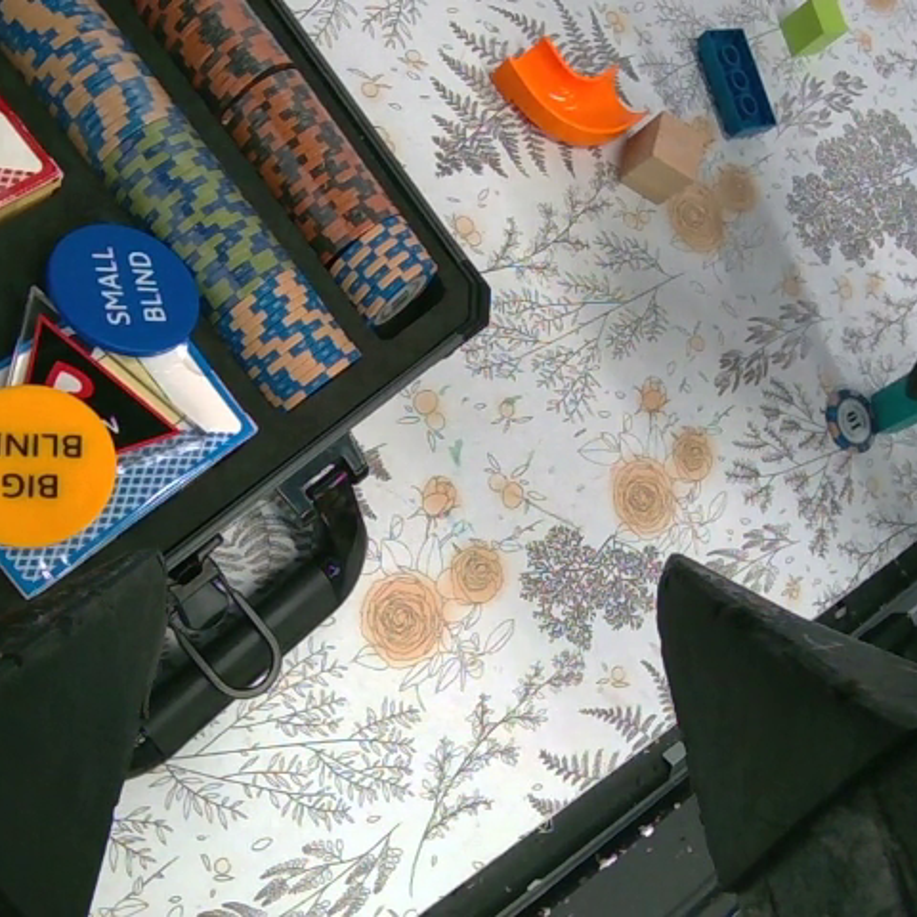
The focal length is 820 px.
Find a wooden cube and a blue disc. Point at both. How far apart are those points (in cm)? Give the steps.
Wooden cube: pixel (663, 151), depth ≈ 42.9 cm
Blue disc: pixel (123, 287), depth ≈ 26.7 cm
Gap in the image plane ≈ 24.9 cm
Depth gap = 42.9 - 26.7 = 16.2 cm
Straight-line distance = √(gap in the image plane² + depth gap²) = √(24.9² + 16.2²) = 29.7 cm
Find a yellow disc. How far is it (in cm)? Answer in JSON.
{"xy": [27, 444], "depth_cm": 24.1}
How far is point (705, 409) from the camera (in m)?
0.450
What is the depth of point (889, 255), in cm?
53.7
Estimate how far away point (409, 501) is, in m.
0.371
